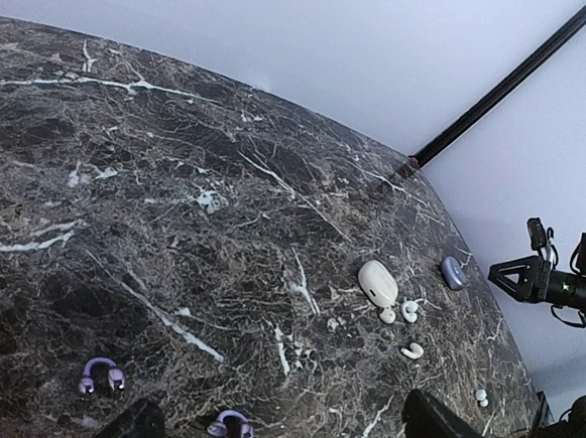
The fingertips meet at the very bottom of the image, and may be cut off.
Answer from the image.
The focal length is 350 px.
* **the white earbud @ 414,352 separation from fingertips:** 31.1 cm
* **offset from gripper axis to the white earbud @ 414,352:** right: 15.0 cm, then down: 17.8 cm
